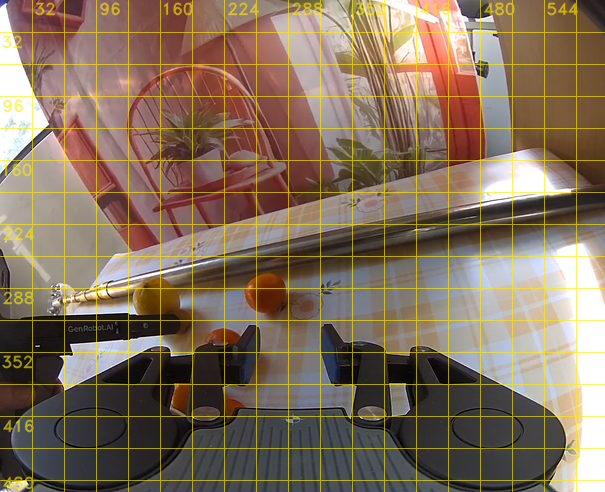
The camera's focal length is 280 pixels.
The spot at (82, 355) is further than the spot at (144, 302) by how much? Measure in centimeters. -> 6.2 centimeters
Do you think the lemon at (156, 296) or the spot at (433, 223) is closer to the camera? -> the spot at (433, 223)
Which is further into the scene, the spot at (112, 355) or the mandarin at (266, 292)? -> the spot at (112, 355)
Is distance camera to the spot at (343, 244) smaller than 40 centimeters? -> yep
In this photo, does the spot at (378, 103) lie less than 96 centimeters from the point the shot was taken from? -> yep
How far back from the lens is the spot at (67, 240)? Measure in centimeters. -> 103.8 centimeters
